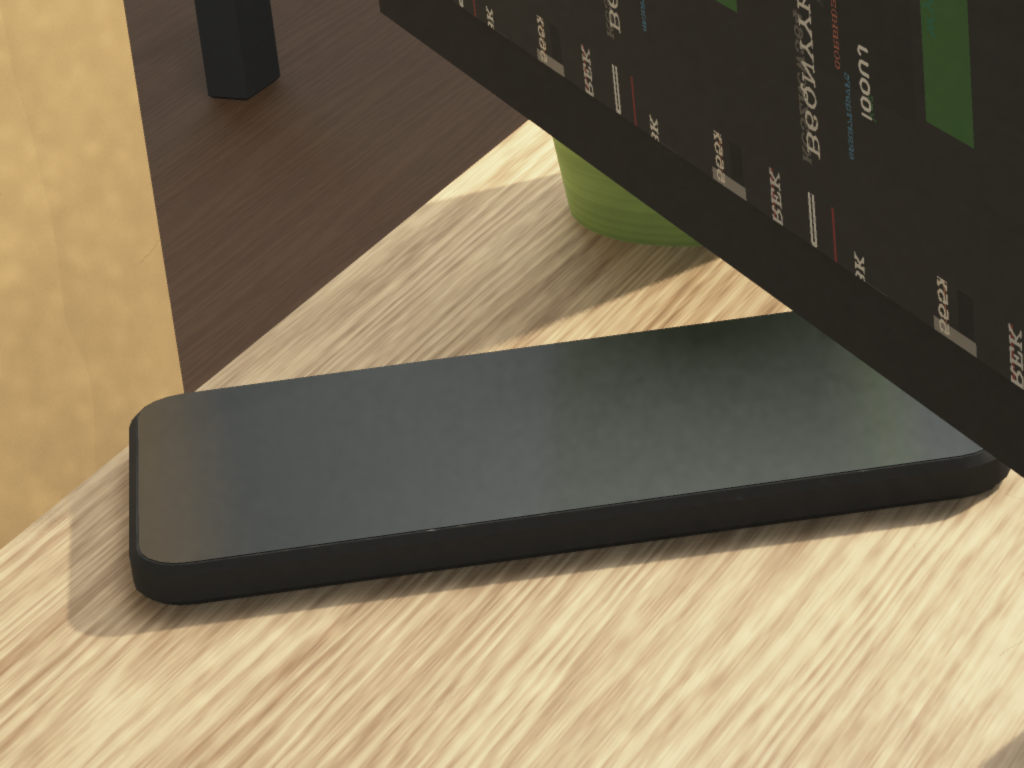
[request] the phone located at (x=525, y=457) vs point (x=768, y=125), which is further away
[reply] the phone located at (x=525, y=457)
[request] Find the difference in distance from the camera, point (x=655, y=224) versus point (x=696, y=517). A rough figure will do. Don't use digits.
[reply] twelve centimetres
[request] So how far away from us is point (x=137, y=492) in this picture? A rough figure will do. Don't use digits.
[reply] sixty-one centimetres
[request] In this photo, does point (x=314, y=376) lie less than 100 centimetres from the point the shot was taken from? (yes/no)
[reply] yes
